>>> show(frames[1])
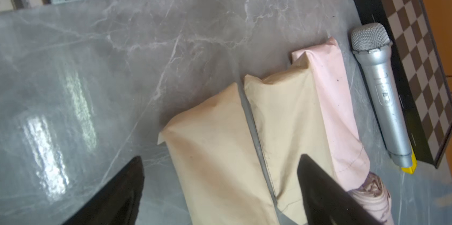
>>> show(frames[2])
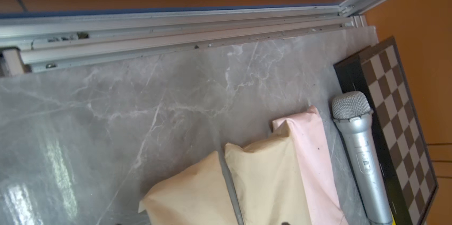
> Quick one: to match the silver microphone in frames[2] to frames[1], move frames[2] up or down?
up
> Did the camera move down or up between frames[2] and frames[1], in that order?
down
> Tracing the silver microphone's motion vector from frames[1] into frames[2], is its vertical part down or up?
down
